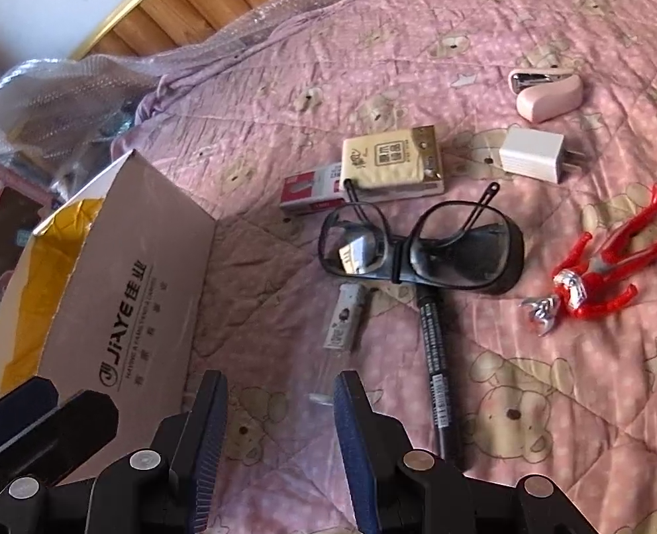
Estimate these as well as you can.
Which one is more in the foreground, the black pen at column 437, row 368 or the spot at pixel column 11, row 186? black pen at column 437, row 368
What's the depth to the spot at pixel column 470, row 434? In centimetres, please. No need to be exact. 19
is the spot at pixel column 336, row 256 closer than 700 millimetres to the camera yes
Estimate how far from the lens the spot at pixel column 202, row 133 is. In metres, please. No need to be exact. 0.57
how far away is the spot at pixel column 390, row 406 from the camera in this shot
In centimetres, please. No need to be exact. 22
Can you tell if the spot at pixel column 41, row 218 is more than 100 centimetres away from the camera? no
